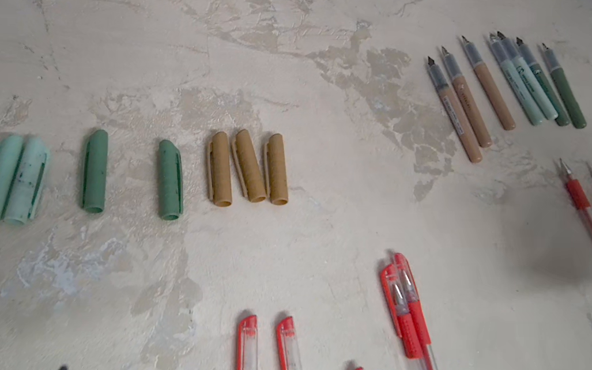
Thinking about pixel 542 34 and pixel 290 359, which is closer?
pixel 290 359

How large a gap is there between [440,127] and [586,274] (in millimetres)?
192

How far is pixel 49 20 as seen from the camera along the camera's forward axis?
289 millimetres

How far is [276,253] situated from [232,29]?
0.696 feet

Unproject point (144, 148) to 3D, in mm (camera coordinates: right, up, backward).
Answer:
(-120, 27, -285)

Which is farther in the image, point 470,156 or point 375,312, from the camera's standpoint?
point 470,156

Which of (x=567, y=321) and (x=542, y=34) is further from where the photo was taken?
(x=542, y=34)

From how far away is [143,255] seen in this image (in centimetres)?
25.6

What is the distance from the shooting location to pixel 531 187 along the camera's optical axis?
0.473 metres

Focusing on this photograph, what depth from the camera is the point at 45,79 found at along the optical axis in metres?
0.269

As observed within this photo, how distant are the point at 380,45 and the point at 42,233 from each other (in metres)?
0.391

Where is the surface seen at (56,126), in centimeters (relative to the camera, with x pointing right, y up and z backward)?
(-17.9, 4.1, -26.0)

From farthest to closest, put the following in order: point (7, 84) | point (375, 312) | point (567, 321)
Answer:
1. point (567, 321)
2. point (375, 312)
3. point (7, 84)

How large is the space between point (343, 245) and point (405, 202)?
8.4 centimetres

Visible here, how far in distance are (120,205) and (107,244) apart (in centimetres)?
2.8

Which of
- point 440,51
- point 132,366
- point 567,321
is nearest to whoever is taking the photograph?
point 132,366

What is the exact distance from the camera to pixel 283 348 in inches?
10.81

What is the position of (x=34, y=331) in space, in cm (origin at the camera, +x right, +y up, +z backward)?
(-15.8, -8.3, -20.9)

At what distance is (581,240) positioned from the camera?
0.472m

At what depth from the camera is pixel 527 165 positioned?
0.486m

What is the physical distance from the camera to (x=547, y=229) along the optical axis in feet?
1.496

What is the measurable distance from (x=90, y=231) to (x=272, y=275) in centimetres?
13.5

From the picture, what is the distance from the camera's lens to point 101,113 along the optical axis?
279 mm
